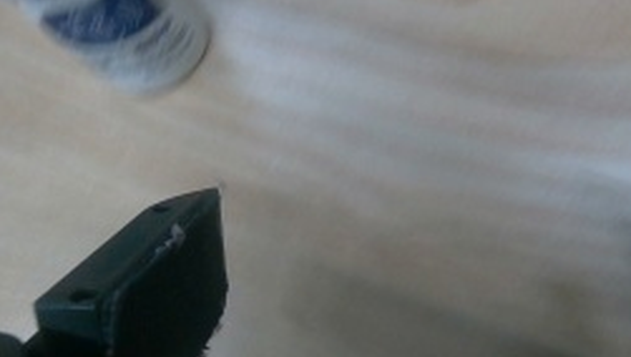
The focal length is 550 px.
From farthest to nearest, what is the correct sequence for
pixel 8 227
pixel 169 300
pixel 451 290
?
pixel 8 227, pixel 451 290, pixel 169 300

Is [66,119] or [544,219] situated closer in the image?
[544,219]

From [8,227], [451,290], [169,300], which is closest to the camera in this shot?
[169,300]

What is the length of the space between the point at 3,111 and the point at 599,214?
0.145 meters

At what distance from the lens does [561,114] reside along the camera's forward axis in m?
0.123

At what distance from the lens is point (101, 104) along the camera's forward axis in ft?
0.468

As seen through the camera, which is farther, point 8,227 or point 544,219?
point 8,227

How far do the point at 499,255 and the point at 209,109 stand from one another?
0.252 ft

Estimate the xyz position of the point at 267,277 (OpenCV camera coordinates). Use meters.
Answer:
(-0.010, 0.022, 0.123)

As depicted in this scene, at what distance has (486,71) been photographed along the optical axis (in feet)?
0.424

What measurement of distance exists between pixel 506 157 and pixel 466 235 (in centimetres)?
2.1

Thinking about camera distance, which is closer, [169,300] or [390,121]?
[169,300]

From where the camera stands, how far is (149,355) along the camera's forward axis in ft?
0.243

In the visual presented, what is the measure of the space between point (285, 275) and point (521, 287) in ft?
0.170

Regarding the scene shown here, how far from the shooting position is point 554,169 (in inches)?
4.70

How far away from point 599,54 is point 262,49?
0.272 feet

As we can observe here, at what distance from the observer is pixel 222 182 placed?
0.131 m

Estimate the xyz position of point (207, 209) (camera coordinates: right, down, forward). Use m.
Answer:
(-0.017, 0.005, 0.093)

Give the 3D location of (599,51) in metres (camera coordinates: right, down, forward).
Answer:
(0.069, -0.031, 0.126)

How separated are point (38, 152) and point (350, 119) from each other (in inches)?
2.98

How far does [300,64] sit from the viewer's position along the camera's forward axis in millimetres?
137

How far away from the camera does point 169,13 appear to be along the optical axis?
0.406 feet

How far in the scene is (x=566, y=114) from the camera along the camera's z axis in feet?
0.403
